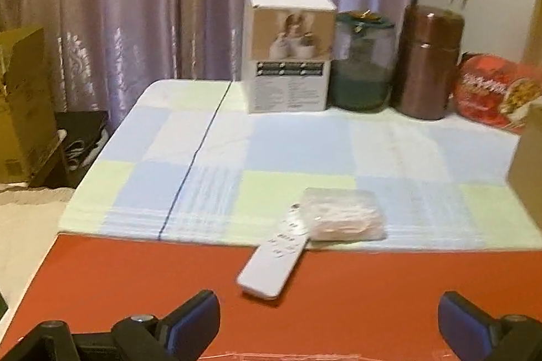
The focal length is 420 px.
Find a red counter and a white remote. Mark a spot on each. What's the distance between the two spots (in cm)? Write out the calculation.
Red counter: pixel (368, 315), depth ≈ 36.8 cm
White remote: pixel (275, 260), depth ≈ 39.0 cm
Offset across the image ≈ 10.0 cm
Depth offset = 39.0 - 36.8 = 2.2 cm
Straight-line distance = √(offset across the image² + depth offset²) = √(10.0² + 2.2²) = 10.2 cm
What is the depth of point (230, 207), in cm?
47.0
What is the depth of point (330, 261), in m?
0.422
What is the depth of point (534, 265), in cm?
44.3
